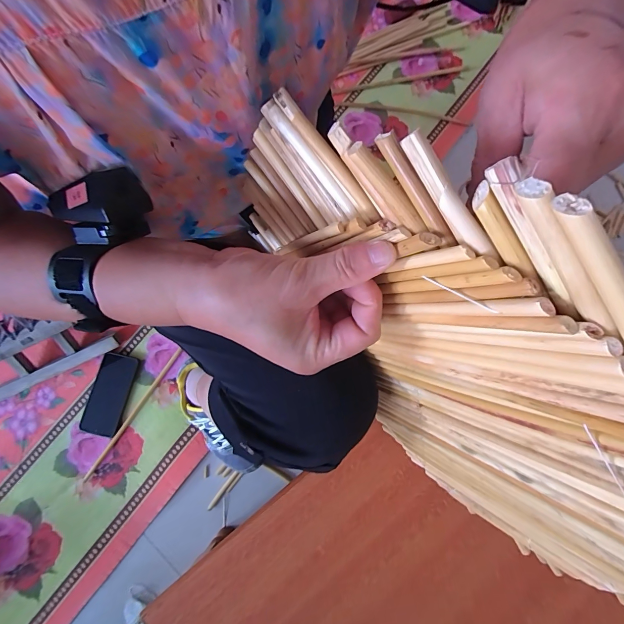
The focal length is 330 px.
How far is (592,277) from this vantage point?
0.11 meters

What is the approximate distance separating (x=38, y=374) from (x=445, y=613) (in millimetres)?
814

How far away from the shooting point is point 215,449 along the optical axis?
0.62 metres

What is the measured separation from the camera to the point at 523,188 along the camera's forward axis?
0.364ft

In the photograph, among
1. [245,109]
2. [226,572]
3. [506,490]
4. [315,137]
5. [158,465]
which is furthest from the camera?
[158,465]

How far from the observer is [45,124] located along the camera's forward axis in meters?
0.18

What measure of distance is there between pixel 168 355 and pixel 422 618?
23.74 inches

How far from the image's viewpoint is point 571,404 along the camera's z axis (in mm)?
138

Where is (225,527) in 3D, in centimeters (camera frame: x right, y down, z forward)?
(-16.9, 42.1, 63.5)

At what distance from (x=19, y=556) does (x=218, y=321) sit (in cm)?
80.9

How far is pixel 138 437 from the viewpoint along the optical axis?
664 mm

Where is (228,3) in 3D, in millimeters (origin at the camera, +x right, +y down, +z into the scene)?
(-43, -158, 167)

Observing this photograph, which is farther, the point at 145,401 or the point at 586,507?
the point at 145,401

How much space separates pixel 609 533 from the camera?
177 mm

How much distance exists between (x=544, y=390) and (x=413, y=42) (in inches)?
40.14

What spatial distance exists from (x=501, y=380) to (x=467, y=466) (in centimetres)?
15.2

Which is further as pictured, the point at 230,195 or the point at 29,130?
the point at 230,195

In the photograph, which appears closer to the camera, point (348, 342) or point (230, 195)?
point (348, 342)

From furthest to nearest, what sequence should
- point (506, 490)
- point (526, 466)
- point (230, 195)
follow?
point (230, 195), point (506, 490), point (526, 466)

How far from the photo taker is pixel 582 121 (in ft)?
0.41

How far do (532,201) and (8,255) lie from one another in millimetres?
295

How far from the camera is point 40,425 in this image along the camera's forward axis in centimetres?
66.0

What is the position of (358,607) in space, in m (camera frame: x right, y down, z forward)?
(0.058, 0.369, 0.407)
